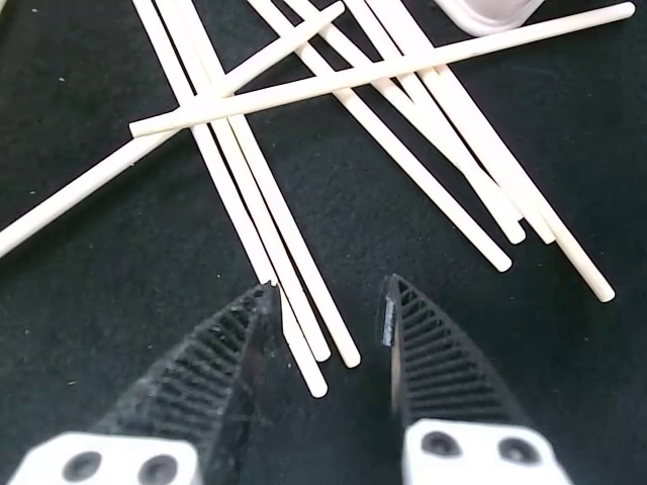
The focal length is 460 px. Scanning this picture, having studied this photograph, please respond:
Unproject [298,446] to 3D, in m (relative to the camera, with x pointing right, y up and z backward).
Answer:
(-0.007, -0.075, -0.163)

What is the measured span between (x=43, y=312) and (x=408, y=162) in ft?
0.447

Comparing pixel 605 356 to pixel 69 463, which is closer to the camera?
pixel 69 463

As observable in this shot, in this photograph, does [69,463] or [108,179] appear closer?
[69,463]

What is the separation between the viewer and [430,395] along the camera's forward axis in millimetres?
94

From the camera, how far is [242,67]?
0.158 m

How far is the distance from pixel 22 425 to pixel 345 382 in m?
0.110

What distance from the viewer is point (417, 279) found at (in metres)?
0.169

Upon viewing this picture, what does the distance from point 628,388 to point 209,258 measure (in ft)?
0.546

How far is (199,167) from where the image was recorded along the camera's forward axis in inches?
6.36

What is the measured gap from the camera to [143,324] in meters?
0.159

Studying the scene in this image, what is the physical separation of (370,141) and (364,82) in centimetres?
2.1

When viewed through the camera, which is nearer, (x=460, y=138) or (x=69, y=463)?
(x=69, y=463)

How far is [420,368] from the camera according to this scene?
0.334 feet

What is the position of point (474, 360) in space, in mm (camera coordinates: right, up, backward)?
(35, -28, -104)

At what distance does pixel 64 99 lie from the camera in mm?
158

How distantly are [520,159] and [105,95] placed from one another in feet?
0.497

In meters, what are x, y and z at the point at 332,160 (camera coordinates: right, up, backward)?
(0.005, 0.028, -0.167)

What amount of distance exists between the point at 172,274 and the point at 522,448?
0.120 metres

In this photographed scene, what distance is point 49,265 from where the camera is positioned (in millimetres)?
156

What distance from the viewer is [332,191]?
0.166 metres
